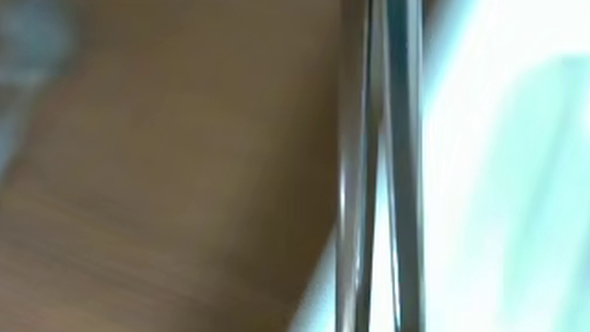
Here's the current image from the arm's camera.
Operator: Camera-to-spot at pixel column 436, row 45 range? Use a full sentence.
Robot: The estimated depth of the spot at pixel column 436, row 45 from the camera is 0.319 meters.
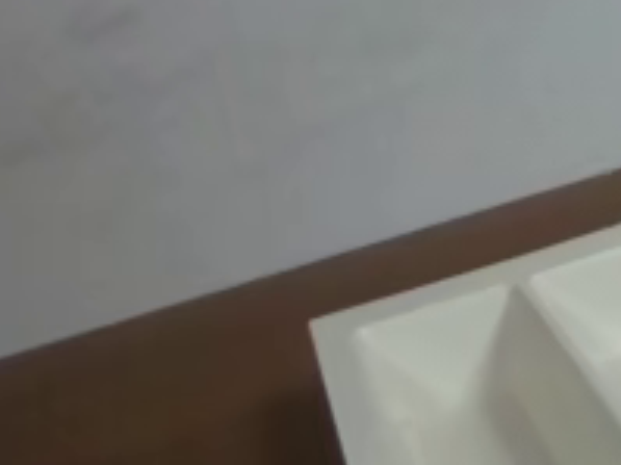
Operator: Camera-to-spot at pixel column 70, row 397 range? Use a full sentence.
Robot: The estimated depth of the spot at pixel column 70, row 397 from the camera is 0.555 meters.
